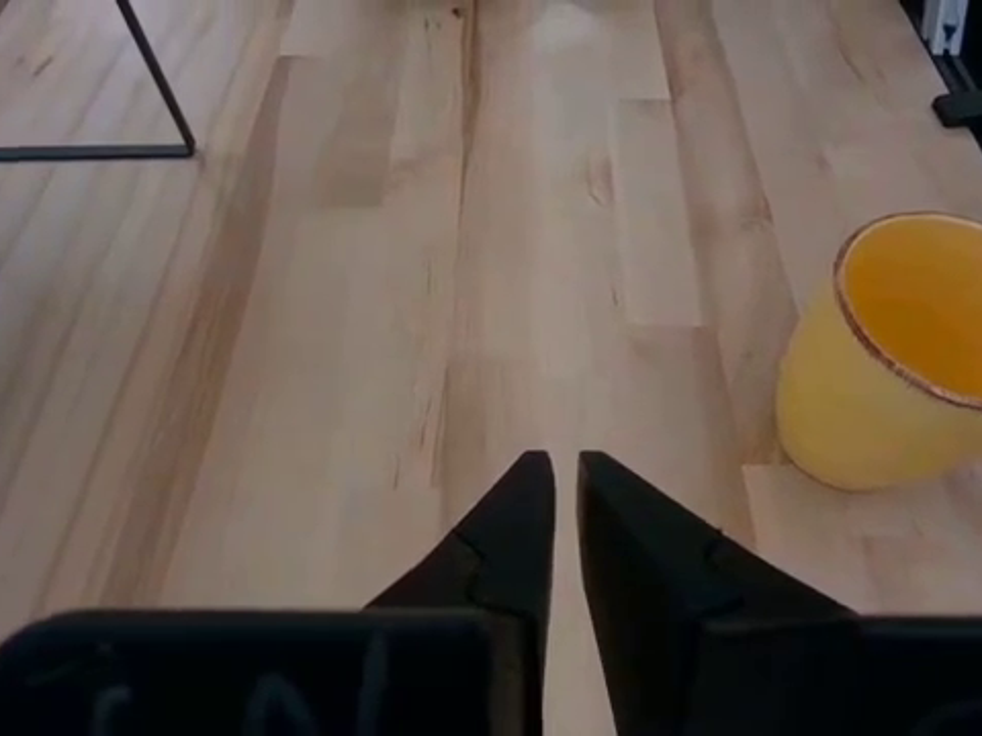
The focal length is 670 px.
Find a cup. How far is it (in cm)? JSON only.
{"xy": [944, 348], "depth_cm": 27.8}
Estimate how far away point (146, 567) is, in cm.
28.2
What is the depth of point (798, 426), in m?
0.29
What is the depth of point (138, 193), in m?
0.40
